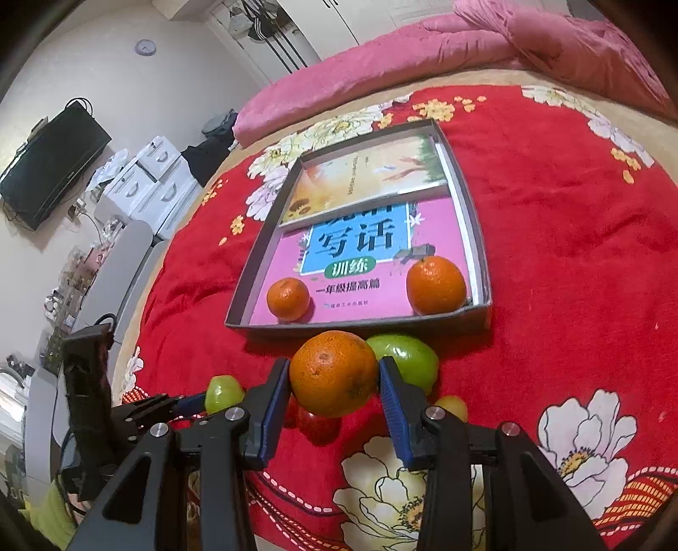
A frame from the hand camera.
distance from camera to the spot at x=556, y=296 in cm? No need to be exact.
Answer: 14 centimetres.
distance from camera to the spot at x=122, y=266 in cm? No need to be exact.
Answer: 93 centimetres.
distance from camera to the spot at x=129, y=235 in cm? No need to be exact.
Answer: 95 centimetres.
